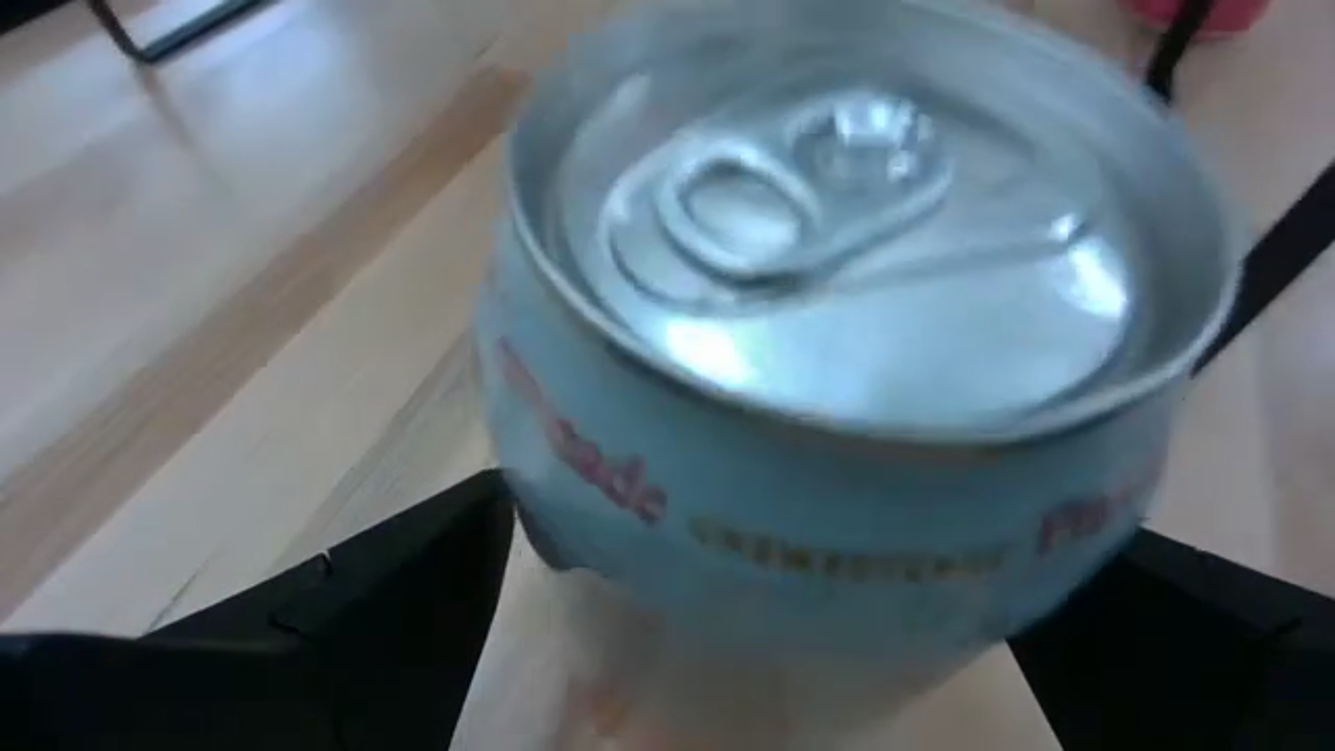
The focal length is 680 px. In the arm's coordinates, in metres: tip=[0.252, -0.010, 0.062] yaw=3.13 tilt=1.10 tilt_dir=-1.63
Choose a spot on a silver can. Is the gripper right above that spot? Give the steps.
Silver can: pixel (860, 293)
Going straight down, the gripper lands at: (736, 493)
Offset right in the image ≈ 0.007 m
Offset up in the image ≈ -0.002 m
Image right, in the arm's axes = (cos(yaw), sin(yaw)) = (cos(3.13), sin(3.13)) = (-1.000, 0.012)
Image up, in the arm's axes = (-sin(yaw), cos(yaw)) = (-0.012, -1.000)
Move = offset right × image right + offset up × image up = 0.007 × (-1.000, 0.012) + (-0.002) × (-0.012, -1.000) = (-0.007, 0.002) m
New position = tip + move = (0.252, -0.010) + (-0.007, 0.002) = (0.245, -0.008) m
Length of the move = √((-0.007)² + 0.002²) = 0.007 m
Lined up (within 0.02 m)? 0.007 < 0.02, so yes
